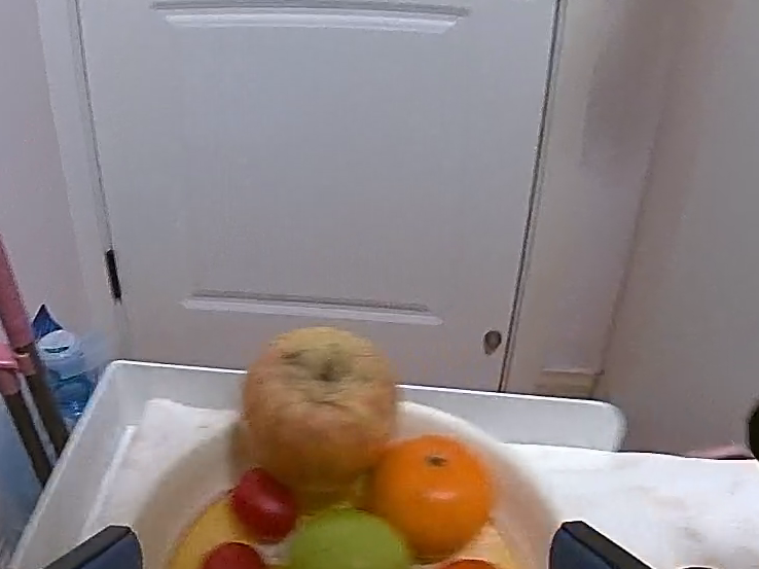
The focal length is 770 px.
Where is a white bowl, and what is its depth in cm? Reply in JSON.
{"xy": [530, 505], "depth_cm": 34.3}
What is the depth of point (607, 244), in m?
1.277
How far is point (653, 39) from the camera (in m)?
1.033
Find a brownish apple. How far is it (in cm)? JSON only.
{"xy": [319, 407], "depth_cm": 30.9}
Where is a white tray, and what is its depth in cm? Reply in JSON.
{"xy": [151, 391], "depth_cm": 40.2}
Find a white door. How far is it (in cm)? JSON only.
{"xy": [316, 62], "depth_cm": 112.6}
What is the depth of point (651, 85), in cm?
108.2
